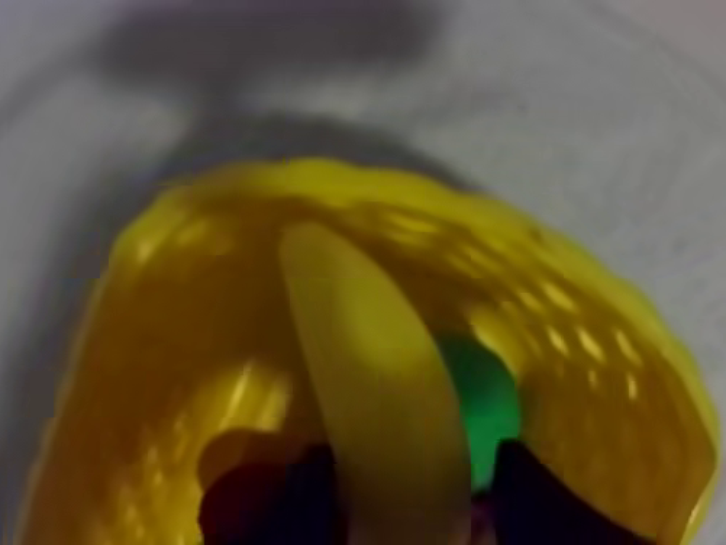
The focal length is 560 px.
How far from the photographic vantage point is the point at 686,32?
0.24 meters

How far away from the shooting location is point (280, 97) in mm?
267

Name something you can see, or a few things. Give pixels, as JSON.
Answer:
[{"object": "green fruit", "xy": [483, 408]}, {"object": "banana", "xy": [371, 379]}]

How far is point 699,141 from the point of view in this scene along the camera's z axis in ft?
0.88

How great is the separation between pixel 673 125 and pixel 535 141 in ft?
0.27

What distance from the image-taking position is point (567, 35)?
0.26m

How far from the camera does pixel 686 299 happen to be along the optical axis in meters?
0.27

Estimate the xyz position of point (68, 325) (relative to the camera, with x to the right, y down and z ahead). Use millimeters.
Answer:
(-156, 27, 267)

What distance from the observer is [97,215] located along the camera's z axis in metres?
0.26

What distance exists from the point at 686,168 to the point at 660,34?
3.00 inches

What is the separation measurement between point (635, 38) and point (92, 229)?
30.3 centimetres

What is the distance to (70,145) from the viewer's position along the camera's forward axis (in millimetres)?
260

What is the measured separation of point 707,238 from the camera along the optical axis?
27.2 centimetres

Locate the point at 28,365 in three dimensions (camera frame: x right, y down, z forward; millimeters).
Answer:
(-182, 50, 262)
